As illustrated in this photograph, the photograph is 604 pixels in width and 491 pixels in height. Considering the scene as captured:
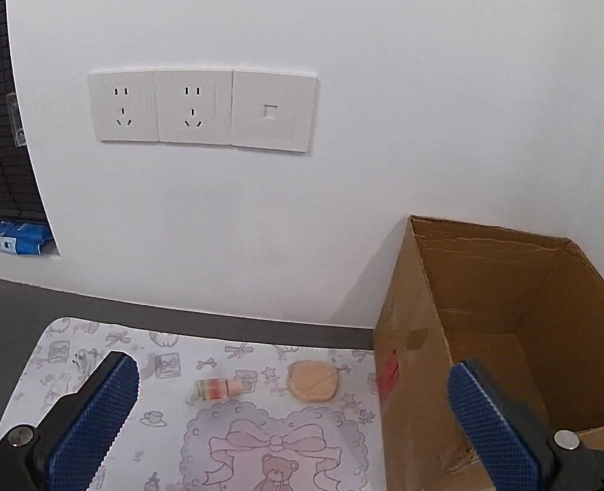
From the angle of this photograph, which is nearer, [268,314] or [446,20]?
[446,20]

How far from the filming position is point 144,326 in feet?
1.751

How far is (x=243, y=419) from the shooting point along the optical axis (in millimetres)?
436

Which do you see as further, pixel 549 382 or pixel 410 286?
pixel 549 382

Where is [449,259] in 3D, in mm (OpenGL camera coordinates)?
(197, -18, -474)

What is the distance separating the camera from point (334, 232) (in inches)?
18.31

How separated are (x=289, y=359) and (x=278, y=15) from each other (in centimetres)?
43.5

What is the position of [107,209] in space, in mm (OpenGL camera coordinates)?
(-261, 49, -453)

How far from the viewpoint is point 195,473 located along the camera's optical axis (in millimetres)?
369

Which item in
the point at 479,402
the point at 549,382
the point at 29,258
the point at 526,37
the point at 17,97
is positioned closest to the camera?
the point at 479,402

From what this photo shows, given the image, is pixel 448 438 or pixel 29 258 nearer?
pixel 448 438

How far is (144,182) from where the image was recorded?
427 millimetres

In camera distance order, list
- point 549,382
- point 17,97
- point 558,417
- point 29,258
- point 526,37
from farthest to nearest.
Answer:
point 29,258
point 549,382
point 558,417
point 17,97
point 526,37

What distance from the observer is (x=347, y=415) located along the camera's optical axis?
454 mm

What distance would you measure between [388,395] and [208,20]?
468mm

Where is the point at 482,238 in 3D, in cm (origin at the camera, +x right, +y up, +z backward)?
(23.7, 0.9, -45.2)

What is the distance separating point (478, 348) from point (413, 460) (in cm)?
28.5

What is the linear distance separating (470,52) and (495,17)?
0.165 feet

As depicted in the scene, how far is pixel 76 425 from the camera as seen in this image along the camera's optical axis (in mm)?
68

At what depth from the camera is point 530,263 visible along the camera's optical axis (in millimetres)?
472

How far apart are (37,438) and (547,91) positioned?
48.2 cm

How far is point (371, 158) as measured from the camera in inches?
15.75

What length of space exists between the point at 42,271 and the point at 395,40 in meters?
0.632
